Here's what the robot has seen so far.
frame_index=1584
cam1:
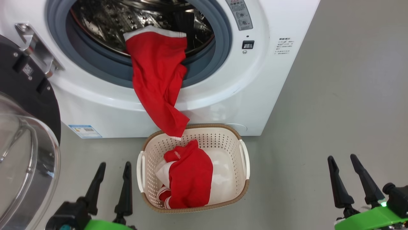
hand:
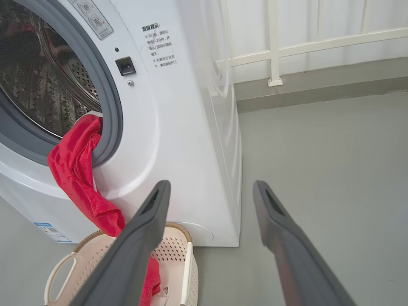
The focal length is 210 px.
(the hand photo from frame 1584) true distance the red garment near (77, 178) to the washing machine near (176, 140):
217 millimetres
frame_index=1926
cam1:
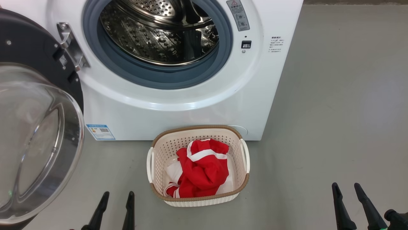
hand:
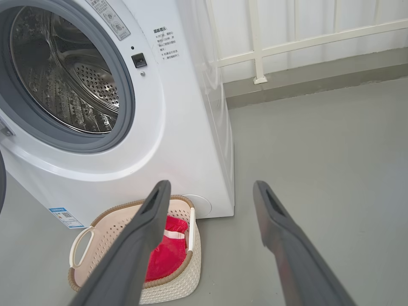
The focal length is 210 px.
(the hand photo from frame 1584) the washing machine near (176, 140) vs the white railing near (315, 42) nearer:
The washing machine
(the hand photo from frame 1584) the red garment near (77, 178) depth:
389 millimetres
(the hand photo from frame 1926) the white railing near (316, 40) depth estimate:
1038 millimetres
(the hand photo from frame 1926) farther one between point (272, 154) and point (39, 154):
Point (272, 154)
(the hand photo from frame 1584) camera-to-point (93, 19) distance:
244 millimetres
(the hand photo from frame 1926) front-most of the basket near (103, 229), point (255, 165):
The basket near (103, 229)
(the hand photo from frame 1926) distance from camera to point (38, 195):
600 millimetres
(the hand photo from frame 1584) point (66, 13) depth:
244 millimetres
